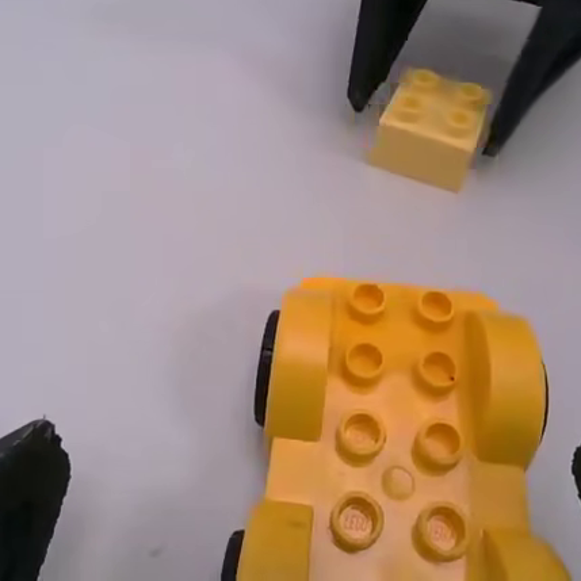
(1) If you're looking at the wheel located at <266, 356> in the image and want to look at the yellow block located at <431, 126> next, which way do you shift your gaze, left or right?
Solution: right
(2) Seen from the camera, which direction should I sweep my arm to get from the yellow block located at <431, 126> over to the wheel: left or right?
Solution: left
(3) Would the wheel need a longer hook than the yellow block located at <431, 126> to pull it in to the camera?
Solution: no
(4) Does the wheel miss out on being the more distant of it and the yellow block located at <431, 126> from the lens?
Solution: yes
